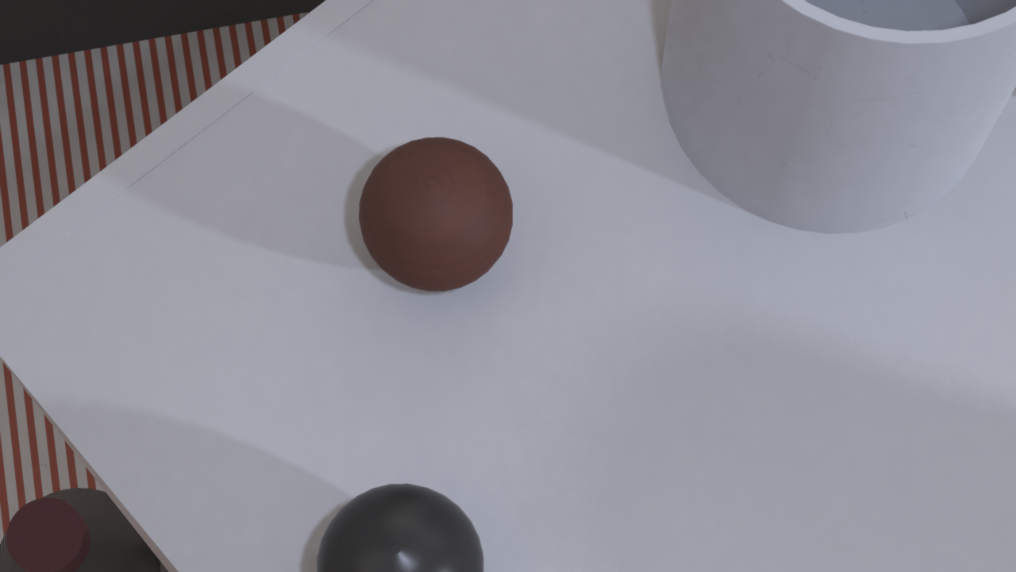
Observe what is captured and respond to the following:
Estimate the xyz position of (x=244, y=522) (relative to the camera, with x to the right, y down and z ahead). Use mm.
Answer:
(-67, 60, 495)

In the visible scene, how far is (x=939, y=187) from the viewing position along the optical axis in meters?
0.512

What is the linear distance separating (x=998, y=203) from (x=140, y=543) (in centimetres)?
41.7

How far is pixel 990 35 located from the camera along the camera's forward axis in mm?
421

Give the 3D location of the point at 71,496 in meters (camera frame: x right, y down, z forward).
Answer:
(-0.180, 0.087, 0.804)

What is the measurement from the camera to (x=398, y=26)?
21.40 inches

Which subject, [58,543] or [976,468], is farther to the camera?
[58,543]

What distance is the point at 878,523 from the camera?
495 mm

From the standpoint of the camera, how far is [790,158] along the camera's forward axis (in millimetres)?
485

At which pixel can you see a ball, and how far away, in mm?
(436, 214), 483 mm

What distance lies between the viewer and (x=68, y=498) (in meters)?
0.801

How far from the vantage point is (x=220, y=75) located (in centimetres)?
102.4

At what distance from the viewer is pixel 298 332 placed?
0.513 metres

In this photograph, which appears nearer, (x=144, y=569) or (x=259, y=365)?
(x=259, y=365)

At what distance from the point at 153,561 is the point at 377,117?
33.6 centimetres

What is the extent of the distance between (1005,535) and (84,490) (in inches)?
17.38

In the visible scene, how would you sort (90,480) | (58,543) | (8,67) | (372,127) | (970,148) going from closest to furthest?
(970,148) → (372,127) → (58,543) → (90,480) → (8,67)

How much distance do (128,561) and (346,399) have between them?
12.57 inches
